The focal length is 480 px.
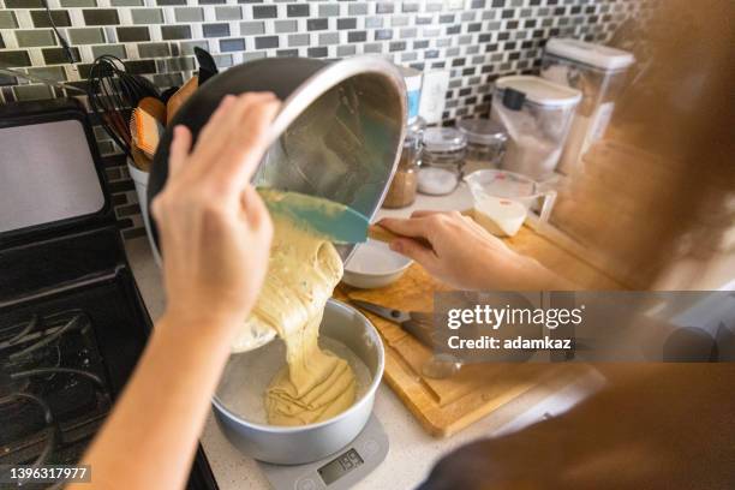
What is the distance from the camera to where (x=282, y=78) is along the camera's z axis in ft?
1.13

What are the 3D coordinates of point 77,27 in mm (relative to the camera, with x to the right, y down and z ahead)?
(-388, -291, 636)

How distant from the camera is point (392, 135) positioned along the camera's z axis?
505mm

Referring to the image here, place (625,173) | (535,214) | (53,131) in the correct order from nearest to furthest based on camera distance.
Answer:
(625,173) < (53,131) < (535,214)

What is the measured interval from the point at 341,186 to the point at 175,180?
11.1 inches

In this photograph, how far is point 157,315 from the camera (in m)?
0.68

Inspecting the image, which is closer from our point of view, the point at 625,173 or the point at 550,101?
the point at 625,173

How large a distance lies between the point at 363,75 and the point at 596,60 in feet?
2.53

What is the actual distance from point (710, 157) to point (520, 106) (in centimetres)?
79

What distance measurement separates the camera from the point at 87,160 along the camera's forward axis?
26.2 inches

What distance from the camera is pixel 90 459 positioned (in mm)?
256

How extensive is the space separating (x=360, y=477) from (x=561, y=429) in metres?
0.24

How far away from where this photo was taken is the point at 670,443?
0.33 m

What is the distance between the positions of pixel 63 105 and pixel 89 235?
7.2 inches

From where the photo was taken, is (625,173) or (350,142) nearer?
(625,173)

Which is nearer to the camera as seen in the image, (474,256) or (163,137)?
(163,137)

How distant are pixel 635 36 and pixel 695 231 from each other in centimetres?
14

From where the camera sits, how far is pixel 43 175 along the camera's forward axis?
65 centimetres

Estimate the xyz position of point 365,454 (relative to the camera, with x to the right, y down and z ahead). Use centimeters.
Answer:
(0, 23, 52)

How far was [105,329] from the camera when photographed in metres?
0.63

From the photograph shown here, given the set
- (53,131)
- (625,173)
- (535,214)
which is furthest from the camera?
(535,214)

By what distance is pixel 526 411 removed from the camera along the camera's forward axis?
0.59 meters

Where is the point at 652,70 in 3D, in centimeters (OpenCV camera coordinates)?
(18, -11, 30)
